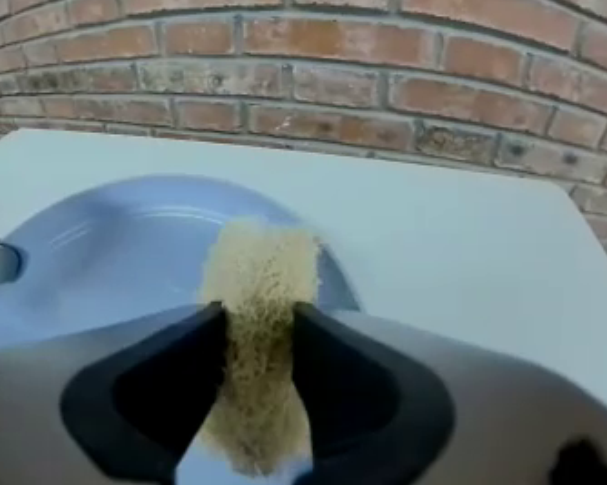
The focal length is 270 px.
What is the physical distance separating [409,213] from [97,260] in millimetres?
254

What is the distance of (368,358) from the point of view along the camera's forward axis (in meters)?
0.077

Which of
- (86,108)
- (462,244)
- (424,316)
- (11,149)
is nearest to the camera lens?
(424,316)

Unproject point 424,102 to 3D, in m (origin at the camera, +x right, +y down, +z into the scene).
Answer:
(0.163, -0.171, 0.315)

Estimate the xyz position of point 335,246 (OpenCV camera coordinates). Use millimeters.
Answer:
(24, 3, 213)

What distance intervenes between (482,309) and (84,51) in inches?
23.94

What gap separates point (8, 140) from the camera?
0.868 feet

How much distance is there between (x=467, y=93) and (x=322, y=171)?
228mm

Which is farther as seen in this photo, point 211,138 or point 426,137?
point 211,138

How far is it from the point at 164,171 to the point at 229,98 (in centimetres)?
16.7

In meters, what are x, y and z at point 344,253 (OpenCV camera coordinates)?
(0.030, 0.008, 0.210)

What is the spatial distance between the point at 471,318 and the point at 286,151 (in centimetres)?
22.1

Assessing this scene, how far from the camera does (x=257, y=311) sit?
0.366 feet

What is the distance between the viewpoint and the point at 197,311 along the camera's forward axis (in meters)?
0.103

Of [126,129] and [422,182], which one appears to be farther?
[126,129]

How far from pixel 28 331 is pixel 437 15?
1.568 feet

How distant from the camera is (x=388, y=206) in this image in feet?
0.785

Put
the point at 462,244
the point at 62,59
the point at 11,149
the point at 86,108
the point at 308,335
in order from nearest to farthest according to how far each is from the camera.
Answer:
1. the point at 308,335
2. the point at 462,244
3. the point at 11,149
4. the point at 62,59
5. the point at 86,108

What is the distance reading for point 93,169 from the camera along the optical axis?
0.245 metres

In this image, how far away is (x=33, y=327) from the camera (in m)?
0.141

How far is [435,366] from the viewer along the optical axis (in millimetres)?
70

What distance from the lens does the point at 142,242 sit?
0.184 metres

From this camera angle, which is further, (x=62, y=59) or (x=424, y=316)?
(x=62, y=59)
